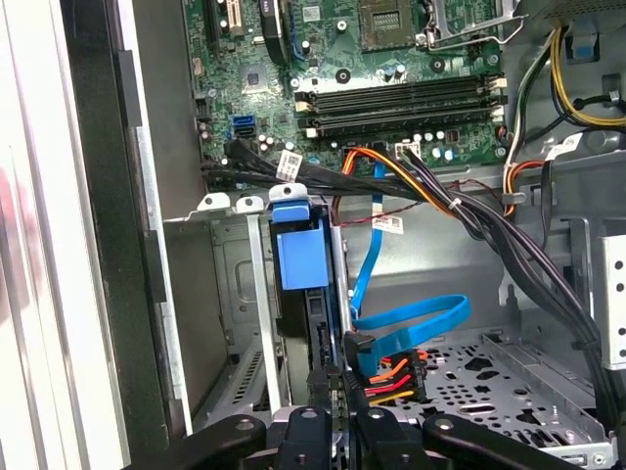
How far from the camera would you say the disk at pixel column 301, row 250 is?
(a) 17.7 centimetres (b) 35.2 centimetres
(a) 17.7 centimetres
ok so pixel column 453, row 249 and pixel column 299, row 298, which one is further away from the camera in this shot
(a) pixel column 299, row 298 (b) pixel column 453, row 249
(b) pixel column 453, row 249
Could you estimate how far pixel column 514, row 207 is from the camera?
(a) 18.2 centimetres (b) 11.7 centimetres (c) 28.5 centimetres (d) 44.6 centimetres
(c) 28.5 centimetres
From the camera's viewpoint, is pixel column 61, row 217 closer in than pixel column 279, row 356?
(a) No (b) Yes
(a) No
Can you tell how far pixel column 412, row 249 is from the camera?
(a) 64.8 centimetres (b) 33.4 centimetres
(b) 33.4 centimetres
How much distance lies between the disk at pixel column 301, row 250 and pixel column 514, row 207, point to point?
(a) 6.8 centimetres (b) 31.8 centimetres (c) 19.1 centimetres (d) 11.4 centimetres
(c) 19.1 centimetres
